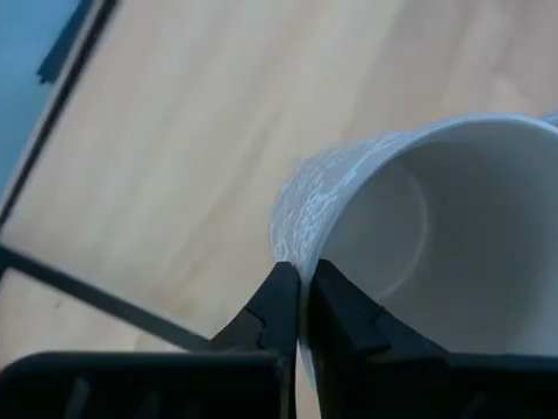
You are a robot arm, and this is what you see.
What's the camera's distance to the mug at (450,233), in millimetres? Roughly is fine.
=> 164 mm
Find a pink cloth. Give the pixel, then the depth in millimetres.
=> This image doesn't seem to have a pink cloth in it.
